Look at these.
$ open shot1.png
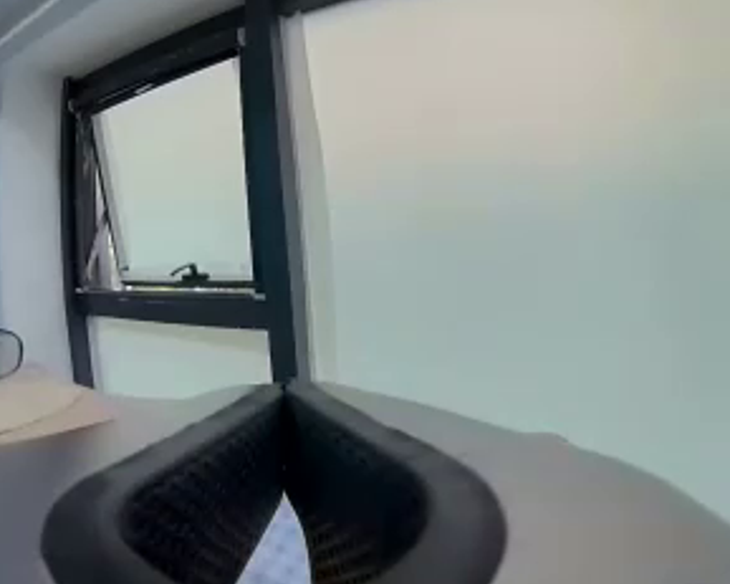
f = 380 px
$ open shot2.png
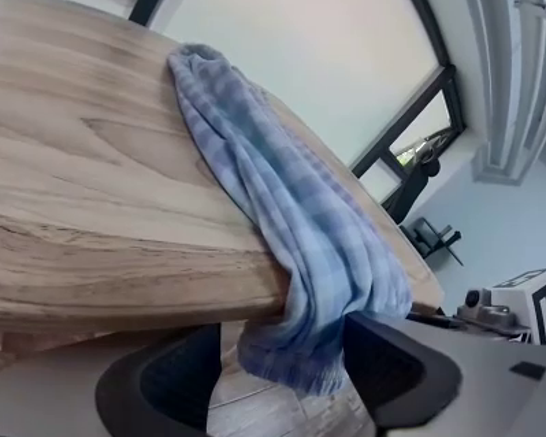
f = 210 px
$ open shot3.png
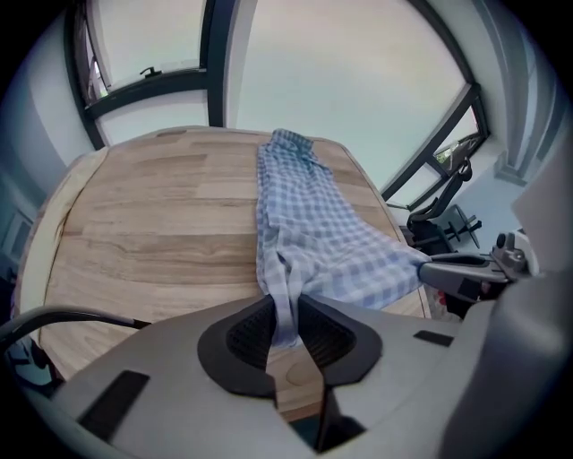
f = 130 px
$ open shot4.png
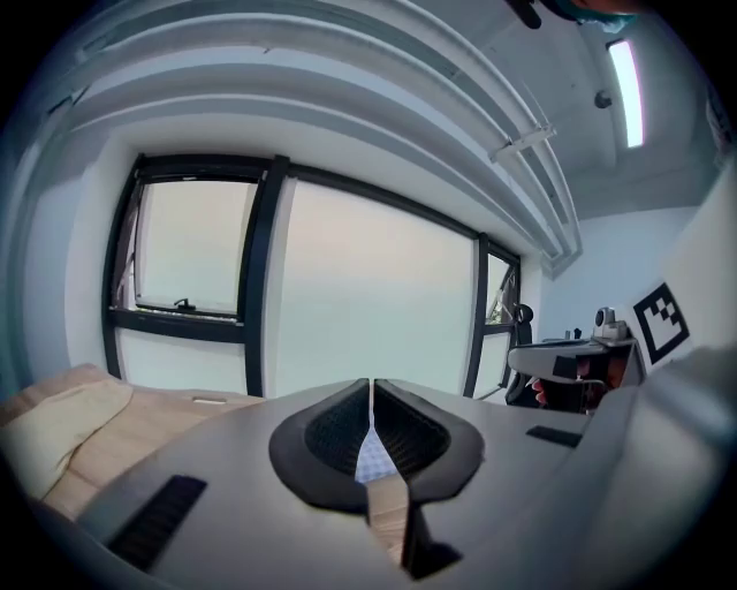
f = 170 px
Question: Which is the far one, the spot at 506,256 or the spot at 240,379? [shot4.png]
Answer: spot at 506,256

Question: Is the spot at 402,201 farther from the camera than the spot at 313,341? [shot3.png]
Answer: Yes

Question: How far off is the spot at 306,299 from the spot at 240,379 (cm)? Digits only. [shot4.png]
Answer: 54.8

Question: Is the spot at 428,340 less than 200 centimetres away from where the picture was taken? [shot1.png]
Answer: Yes

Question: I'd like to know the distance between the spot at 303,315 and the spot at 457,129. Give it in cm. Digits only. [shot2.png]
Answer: 268.4

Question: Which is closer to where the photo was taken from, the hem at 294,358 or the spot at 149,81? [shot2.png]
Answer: hem at 294,358

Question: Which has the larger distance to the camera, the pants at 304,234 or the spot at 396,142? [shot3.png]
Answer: spot at 396,142

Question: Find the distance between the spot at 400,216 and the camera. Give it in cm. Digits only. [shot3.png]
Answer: 161.8

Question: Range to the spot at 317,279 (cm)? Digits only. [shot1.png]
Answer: 104.0

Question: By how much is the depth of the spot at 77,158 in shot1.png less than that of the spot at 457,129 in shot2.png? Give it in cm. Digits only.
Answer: 49.5

